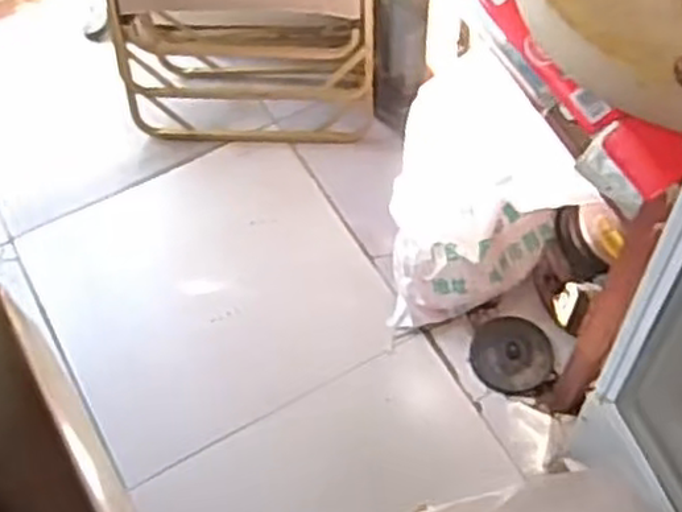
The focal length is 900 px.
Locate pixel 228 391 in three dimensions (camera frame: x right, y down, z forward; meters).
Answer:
(-0.210, 0.253, 1.697)

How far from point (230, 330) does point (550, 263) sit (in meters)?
0.62

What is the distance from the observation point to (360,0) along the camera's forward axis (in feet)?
5.51

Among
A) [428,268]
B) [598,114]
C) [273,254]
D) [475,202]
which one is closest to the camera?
[598,114]

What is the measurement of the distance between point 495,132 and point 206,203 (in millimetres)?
716

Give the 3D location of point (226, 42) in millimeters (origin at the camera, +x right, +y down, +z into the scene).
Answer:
(-245, -456, 1940)

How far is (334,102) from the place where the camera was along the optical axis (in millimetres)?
1889

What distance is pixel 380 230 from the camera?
1790 millimetres

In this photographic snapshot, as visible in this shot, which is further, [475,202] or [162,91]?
[162,91]

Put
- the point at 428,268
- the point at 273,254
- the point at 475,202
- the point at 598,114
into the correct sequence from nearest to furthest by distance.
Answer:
the point at 598,114 < the point at 475,202 < the point at 428,268 < the point at 273,254

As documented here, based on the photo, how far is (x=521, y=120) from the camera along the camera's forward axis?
4.486ft

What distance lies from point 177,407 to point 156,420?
0.04 metres

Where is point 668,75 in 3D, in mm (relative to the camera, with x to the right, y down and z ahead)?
(337, -186, 918)

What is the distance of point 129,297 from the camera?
177.8 centimetres

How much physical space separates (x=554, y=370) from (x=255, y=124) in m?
0.81

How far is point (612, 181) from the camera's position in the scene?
1.11m

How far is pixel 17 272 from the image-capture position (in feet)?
5.86

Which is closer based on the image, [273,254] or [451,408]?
[451,408]

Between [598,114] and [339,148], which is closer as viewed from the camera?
[598,114]

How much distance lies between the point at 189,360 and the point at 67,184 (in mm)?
470

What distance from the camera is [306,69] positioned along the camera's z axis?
6.164 ft

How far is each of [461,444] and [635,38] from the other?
0.87 m

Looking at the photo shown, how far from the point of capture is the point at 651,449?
1.16 meters
